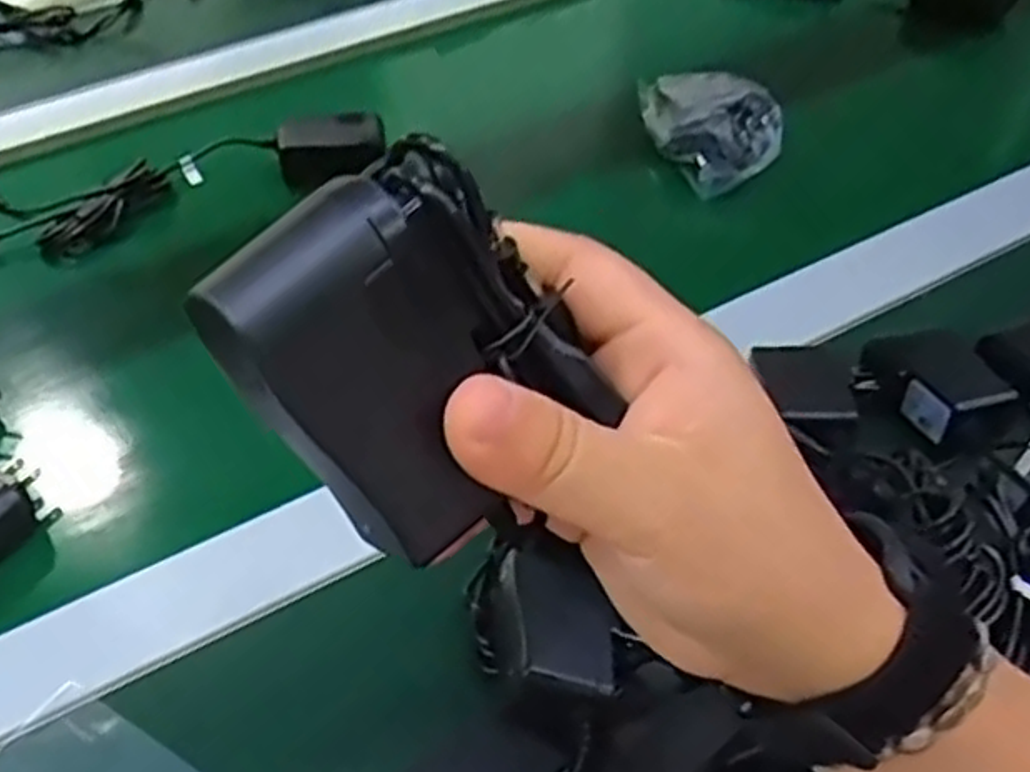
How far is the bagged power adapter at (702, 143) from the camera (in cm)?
66.7
